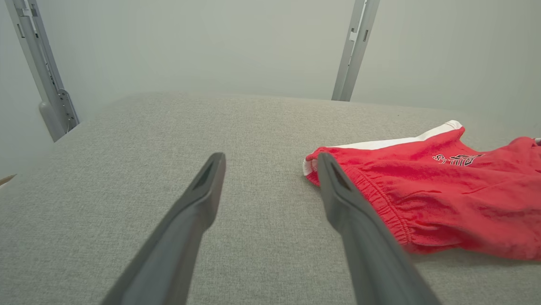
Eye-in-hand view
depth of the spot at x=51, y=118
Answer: 67.1 centimeters.
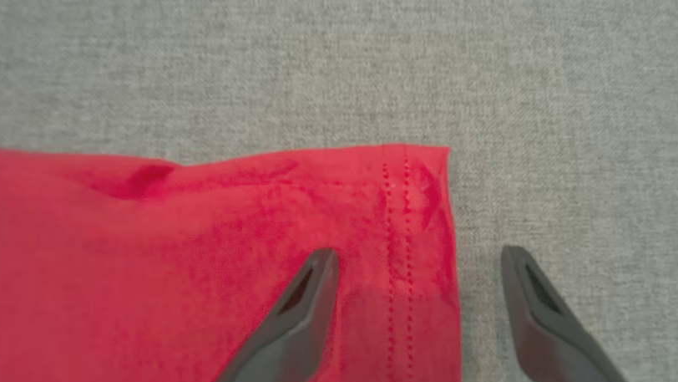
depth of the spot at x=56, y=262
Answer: 10.4 centimeters.
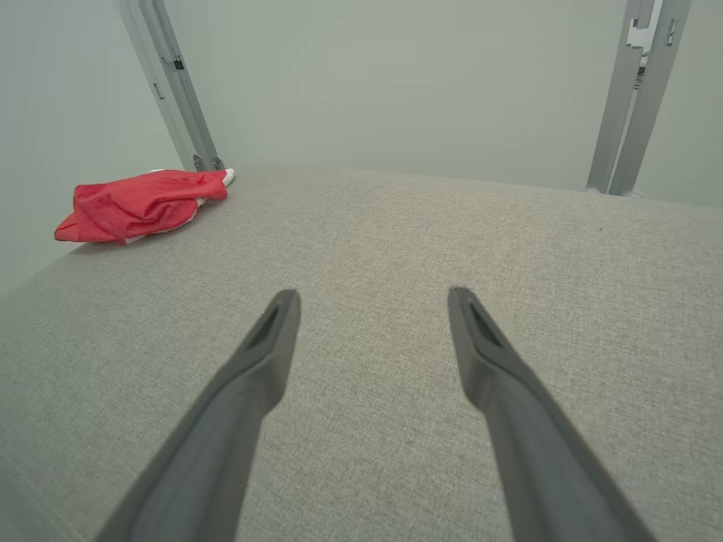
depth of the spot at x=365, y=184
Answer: 48.4 centimeters.
